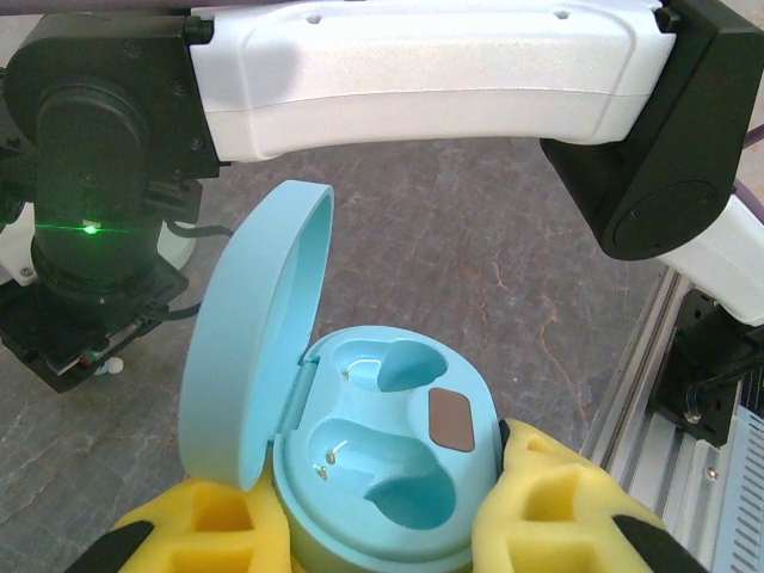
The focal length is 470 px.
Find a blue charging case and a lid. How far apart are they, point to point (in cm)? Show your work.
Blue charging case: pixel (375, 420), depth: about 8.4 cm
Lid: pixel (256, 319), depth: about 5.8 cm
Gap in the image plane: about 2.5 cm
Depth gap = 8.4 - 5.8 = 2.6 cm
Straight-line distance = sqrt(gap in the image plane^2 + depth gap^2) = sqrt(2.5^2 + 2.6^2) = 3.6 cm
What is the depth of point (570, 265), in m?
0.546
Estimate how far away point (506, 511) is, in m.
0.063
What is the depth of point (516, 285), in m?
0.508
